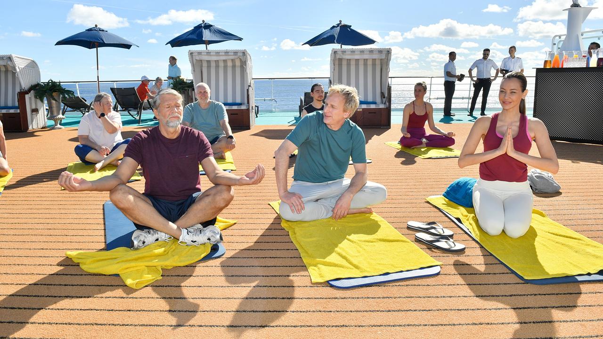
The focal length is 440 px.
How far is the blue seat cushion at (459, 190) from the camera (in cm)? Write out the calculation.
Edges: (442, 193), (472, 193)
True size ≈ 25.9 cm
Apparent size = 472 - 442 = 30 px
Depth = focal length · true size / apparent size = 440 · 25.9 / 30 = 379.9 cm
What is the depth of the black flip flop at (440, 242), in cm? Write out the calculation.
Edges: (414, 235), (465, 249)
True size ≈ 34.6 cm
Apparent size = √((465 - 414)² + (249 - 235)²) = 53 px
Depth = focal length · true size / apparent size = 440 · 34.6 / 53 = 287.2 cm
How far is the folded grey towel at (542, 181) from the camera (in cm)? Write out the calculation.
Edges: (529, 184), (559, 184)
True size ≈ 28.5 cm
Apparent size = 559 - 529 = 30 px
Depth = focal length · true size / apparent size = 440 · 28.5 / 30 = 418.0 cm
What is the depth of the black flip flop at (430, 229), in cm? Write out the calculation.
Edges: (407, 222), (453, 233)
True size ≈ 34.1 cm
Apparent size = √((453 - 407)² + (233 - 222)²) = 47 px
Depth = focal length · true size / apparent size = 440 · 34.1 / 47 = 319.2 cm
